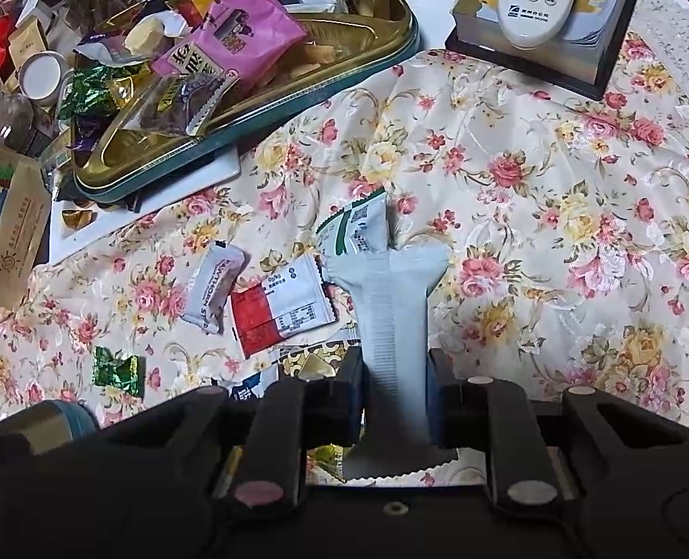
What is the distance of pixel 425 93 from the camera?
1.021 feet

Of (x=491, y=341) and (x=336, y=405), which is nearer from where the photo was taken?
(x=336, y=405)

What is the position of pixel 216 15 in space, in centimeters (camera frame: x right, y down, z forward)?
(-10.1, -19.2, 29.7)

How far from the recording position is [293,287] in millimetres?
305

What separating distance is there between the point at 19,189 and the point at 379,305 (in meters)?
0.45

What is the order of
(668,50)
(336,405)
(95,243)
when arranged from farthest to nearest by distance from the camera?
(95,243), (668,50), (336,405)

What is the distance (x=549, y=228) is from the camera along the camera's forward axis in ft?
0.90

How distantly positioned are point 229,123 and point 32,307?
0.871 feet

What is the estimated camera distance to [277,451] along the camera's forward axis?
0.232ft

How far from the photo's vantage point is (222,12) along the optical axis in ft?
0.97

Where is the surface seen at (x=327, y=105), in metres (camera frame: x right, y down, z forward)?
(-0.014, -0.123, 0.316)

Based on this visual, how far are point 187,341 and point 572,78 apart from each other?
1.132 feet

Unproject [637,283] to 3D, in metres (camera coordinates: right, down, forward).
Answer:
(0.178, 0.005, 0.245)

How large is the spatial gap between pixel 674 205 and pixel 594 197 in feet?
0.18

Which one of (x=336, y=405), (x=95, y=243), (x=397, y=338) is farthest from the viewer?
(x=95, y=243)

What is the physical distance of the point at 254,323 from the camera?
1.023ft

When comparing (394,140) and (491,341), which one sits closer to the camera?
(491,341)

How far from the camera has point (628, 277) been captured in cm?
24.7

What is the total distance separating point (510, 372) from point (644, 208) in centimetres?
13.9

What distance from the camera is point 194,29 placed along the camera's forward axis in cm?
31.9

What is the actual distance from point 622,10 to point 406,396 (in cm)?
35.2

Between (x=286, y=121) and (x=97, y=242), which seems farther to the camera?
(x=97, y=242)

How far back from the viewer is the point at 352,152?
0.32 m
